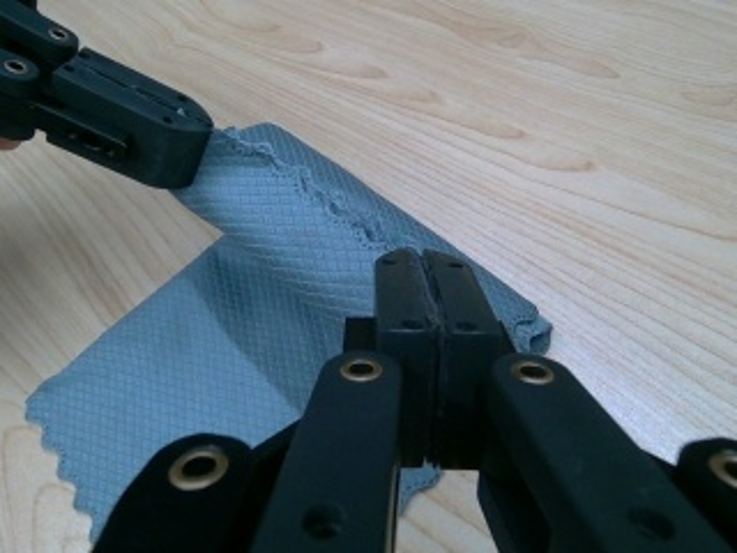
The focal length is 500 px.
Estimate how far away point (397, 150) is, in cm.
22.7
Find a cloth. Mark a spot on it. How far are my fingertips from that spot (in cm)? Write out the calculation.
Where the fingertips would meet: pixel (416, 315), depth ≈ 11.2 cm
Cloth: pixel (203, 365), depth ≈ 17.8 cm
Ahead = object depth - fingertip depth = 17.8 - 11.2 = 6.6 cm
Right of the fingertips ≈ -7.0 cm
Down from the fingertips ≈ 2.3 cm
Distance = √(ahead² + right² + down²) = √(6.6² + (-7.0)² + 2.3²) = 9.9 cm
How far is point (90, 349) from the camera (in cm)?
18.5
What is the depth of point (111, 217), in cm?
23.4
